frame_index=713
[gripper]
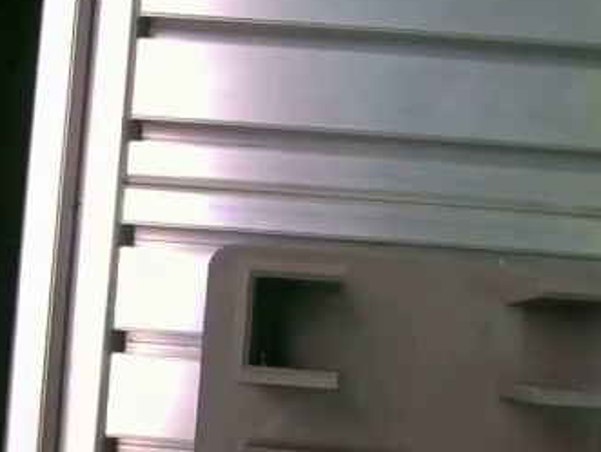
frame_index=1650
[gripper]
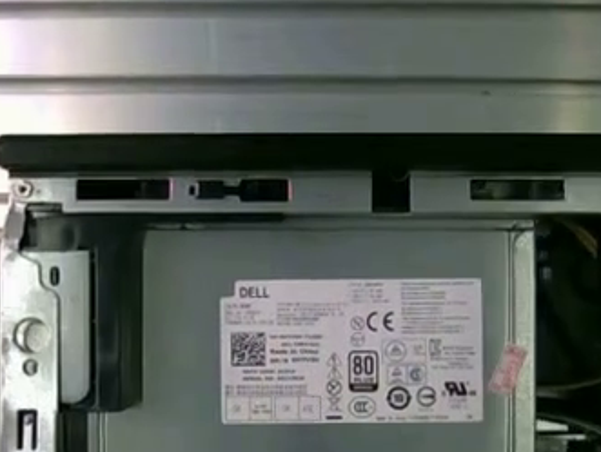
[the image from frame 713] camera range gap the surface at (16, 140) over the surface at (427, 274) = 0.901 m
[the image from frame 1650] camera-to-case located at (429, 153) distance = 0.206 m
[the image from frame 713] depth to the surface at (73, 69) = 0.280 m
